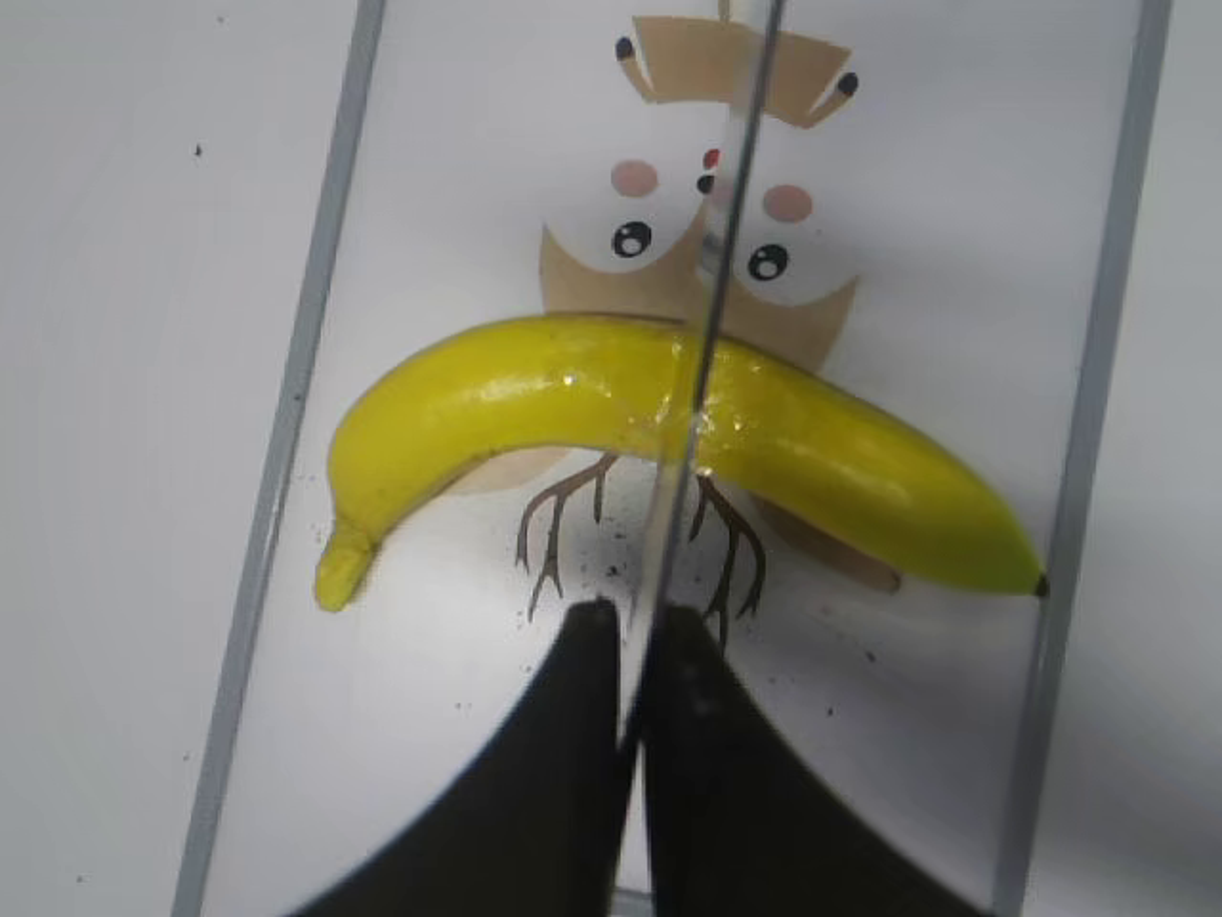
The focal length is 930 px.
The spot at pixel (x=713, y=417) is 0.039 metres above the table.
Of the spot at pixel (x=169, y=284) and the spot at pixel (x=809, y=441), the spot at pixel (x=169, y=284) is lower.
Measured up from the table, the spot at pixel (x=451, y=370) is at 0.038 metres.
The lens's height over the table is 0.265 metres.
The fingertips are 0.144 metres off the table.
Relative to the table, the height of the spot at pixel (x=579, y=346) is 0.040 metres.
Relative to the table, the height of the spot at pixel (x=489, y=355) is 0.039 metres.
